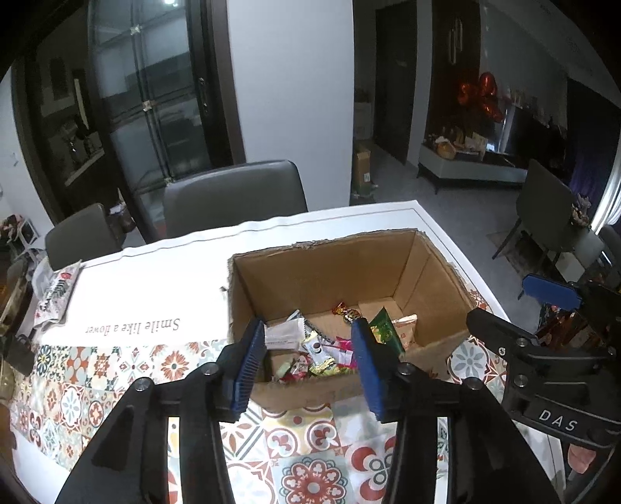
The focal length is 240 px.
Q1. Say which is nearer to the lens: the surface at x=111, y=211 or the surface at x=264, y=238.
A1. The surface at x=264, y=238

Q2. Not the pixel distance, the real one: how far is the surface at x=499, y=326 from the surface at x=266, y=127? In mm, please. No need to be exact.
A2. 1250 mm

Q3. The surface at x=499, y=326 or the surface at x=171, y=176: which one is nearer the camera?
A3. The surface at x=499, y=326

Q4. Is the separation between the surface at x=387, y=268 and the camera under 480 mm? Write 1 for yes and 0 for no.
A4. 1

Q5. At what distance from the camera does the surface at x=266, y=127 appear? In mm, please. No need to be exact.
A5. 1061 mm

Q6. Find the depth of the surface at x=177, y=436. In mm, please. No need to be exact.
A6. 234 mm

Q7. Distance, the surface at x=387, y=268 to the surface at x=171, y=176? In mm, please. No need to be exact.
A7. 1405 mm

